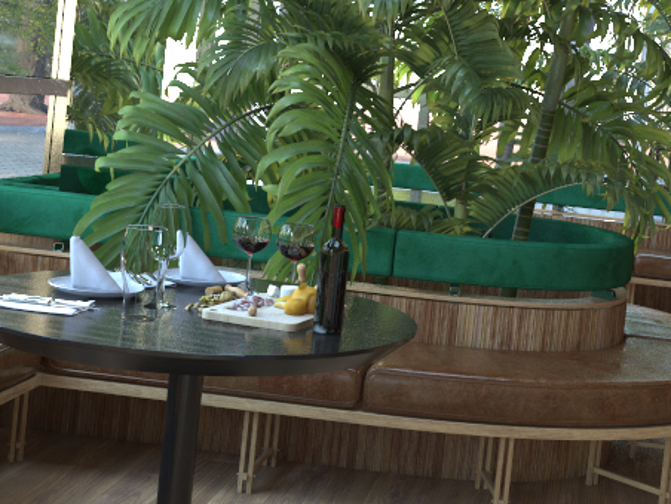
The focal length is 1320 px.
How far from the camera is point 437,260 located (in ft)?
15.0

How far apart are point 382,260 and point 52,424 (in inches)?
51.9

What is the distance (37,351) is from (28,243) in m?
2.13

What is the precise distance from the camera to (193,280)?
368 cm

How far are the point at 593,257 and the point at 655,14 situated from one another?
4.35 m

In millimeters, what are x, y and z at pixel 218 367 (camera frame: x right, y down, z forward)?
(-236, 237, 2810)

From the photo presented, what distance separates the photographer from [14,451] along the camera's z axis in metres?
4.50

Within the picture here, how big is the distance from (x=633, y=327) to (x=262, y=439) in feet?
5.15

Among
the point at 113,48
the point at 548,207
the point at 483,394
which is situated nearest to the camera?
the point at 483,394

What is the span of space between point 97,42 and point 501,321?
6.11 ft

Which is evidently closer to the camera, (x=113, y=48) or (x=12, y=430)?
(x=12, y=430)

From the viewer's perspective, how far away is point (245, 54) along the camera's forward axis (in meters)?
4.67

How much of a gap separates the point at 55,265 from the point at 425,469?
4.88 feet

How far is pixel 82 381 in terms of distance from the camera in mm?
4329

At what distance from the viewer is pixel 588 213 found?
8739 mm

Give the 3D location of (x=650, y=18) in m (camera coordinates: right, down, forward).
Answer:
(2.09, -1.55, 8.52)

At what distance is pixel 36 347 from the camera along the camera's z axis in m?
2.87

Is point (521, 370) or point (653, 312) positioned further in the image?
point (653, 312)

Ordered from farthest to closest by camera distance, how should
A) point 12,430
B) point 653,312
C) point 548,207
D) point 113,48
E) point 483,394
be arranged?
point 548,207
point 653,312
point 113,48
point 12,430
point 483,394

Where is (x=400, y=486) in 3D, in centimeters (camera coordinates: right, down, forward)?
(22, 79, 452)

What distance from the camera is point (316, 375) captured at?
13.7 ft

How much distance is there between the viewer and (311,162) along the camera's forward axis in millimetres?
4291

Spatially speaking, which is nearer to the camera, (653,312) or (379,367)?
(379,367)
